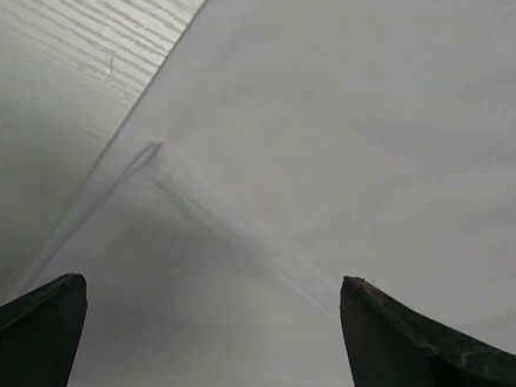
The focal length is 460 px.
(1) Is the gripper lined up with the white cloth at (392, 112) to within 4 centimetres? (Y/N)
Solution: N
(2) Still short of the white cloth at (392, 112) after the jaws advance 8.2 centimetres straight ahead? (Y/N)
Solution: Y
